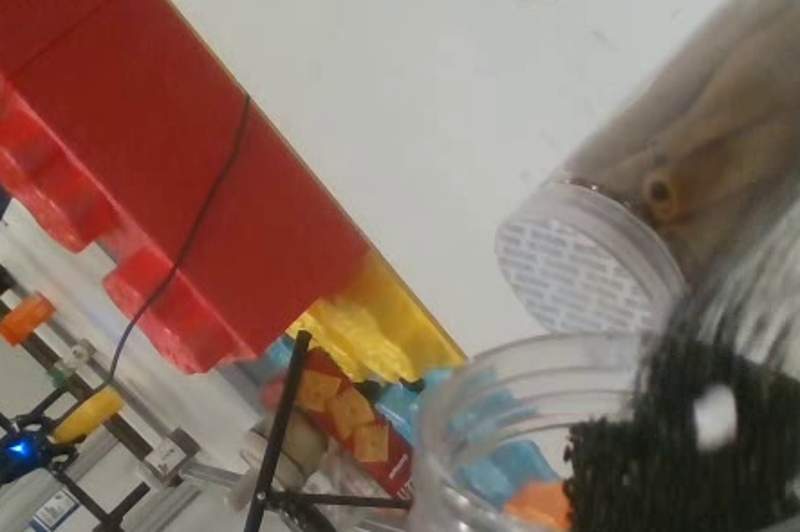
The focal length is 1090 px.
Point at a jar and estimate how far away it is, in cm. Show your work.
Position in the image: (676, 184)
Opposite edges: (632, 103), (758, 230)
Span in pixels = √((758 − 632)² + (230 − 103)²) = 179 px
Physical span ≈ 5.5 cm
Depth = focal length × physical span ÷ span in pixels = 1090 × 5.5 ÷ 179 = 33.5 cm
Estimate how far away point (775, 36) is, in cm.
33.3
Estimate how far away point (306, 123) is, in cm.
65.7
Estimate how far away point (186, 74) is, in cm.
90.4
